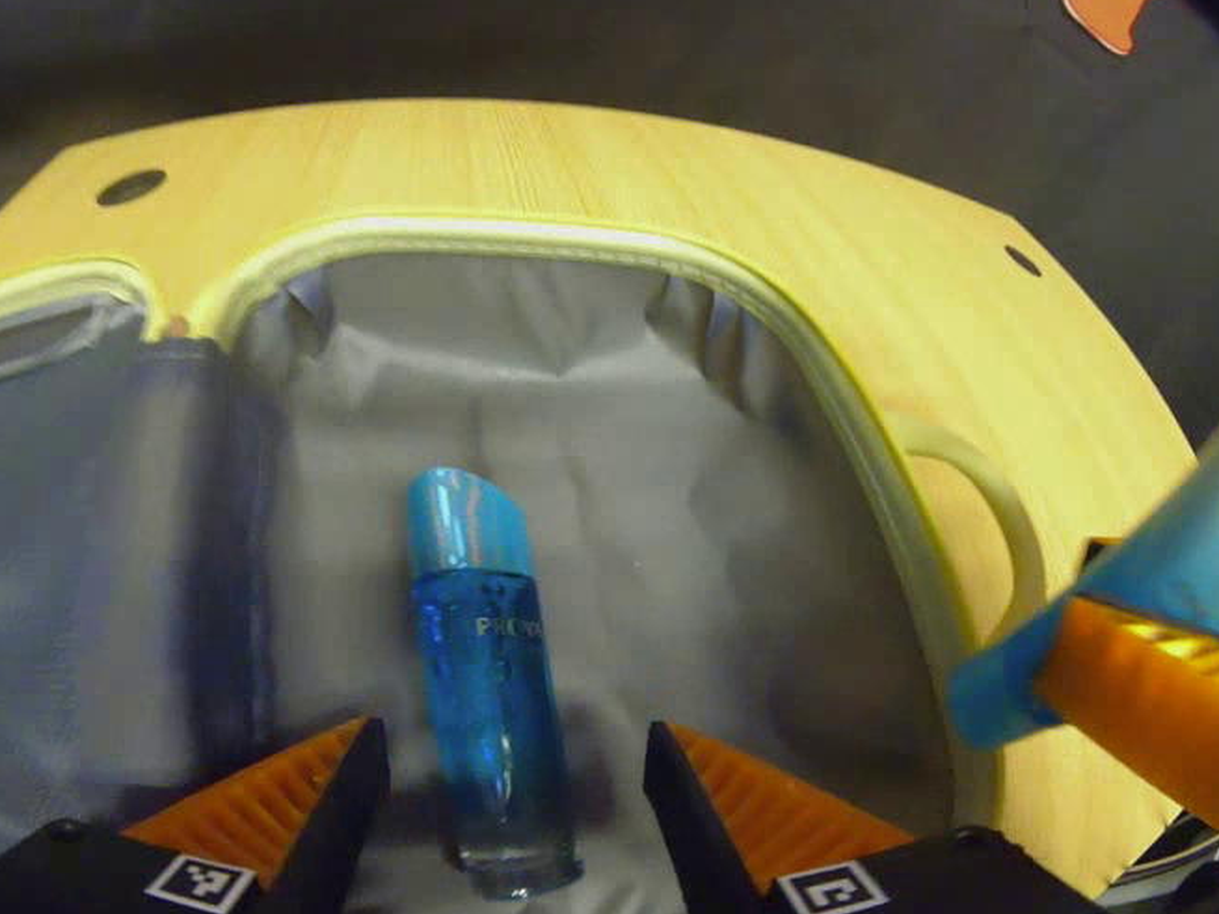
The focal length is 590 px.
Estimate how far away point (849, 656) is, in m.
0.17
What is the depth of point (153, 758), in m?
0.10
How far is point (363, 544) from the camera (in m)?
0.20
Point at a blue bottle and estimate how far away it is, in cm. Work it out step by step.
Position in the image: (473, 566)
Opposite edges: (427, 691), (547, 671)
Span in pixels = sqrt((547 - 427)^2 + (691 - 671)^2) = 122 px
Real span ≈ 3.5 cm
Depth = focal length * real span / span in pixels = 590 * 3.5 / 122 = 16.9 cm
